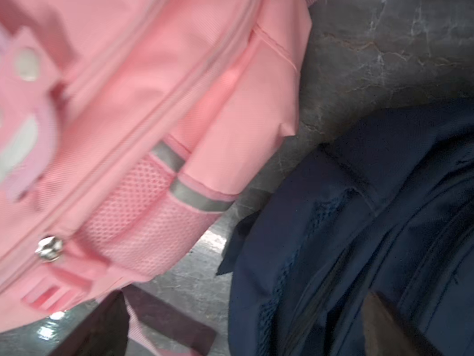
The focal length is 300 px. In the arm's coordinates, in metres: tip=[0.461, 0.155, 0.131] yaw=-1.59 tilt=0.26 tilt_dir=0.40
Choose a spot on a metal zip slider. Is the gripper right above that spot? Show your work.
Metal zip slider: pixel (49, 248)
Spot straight below the gripper: (258, 178)
Error right in the picture: about -0.102 m
Error up in the picture: about -0.014 m
Picture right, in the arm's axes = (cos(yaw), sin(yaw)) = (cos(-1.59), sin(-1.59)) = (-0.019, -1.000)
Picture up, in the arm's axes = (-sin(yaw), cos(yaw)) = (1.000, -0.019)
Move = error right * picture right + error up * picture up = -0.102 * (-0.019, -1.000) + (-0.014) * (1.000, -0.019) = (-0.012, 0.102) m
Goal = tip + move = (0.461, 0.155) + (-0.012, 0.102) = (0.449, 0.257) m
Distance to move = sqrt((-0.012)^2 + 0.102^2) = 0.103 m
Lined up (within 0.02 m)? 0.103 >= 0.02, so no
